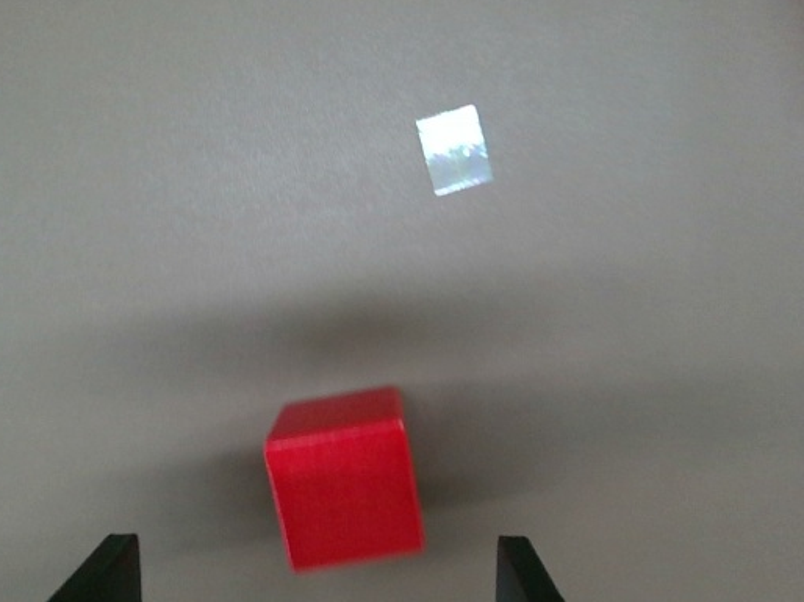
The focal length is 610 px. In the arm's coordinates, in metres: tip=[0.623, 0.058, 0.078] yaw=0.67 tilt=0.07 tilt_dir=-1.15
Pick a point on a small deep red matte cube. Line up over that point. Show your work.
Small deep red matte cube: at (338, 451)
Going straight down, the gripper lands at: (330, 485)
Gap right in the picture ≈ 0.004 m
Gap up in the picture ≈ 0.013 m
Picture right, in the arm's axes = (cos(yaw), sin(yaw)) = (cos(0.67), sin(0.67)) = (0.784, 0.621)
Picture up, in the arm's axes = (-sin(yaw), cos(yaw)) = (-0.621, 0.784)
Move = gap right * picture right + gap up * picture up = 0.004 * (0.784, 0.621) + 0.013 * (-0.621, 0.784) = (-0.005, 0.013) m
Target = tip + move = (0.623, 0.058) + (-0.005, 0.013) = (0.618, 0.071) m
Distance to move = sqrt((-0.005)^2 + 0.013^2) = 0.014 m
Lined up already (within 0.02 m)? 0.014 < 0.02, so yes
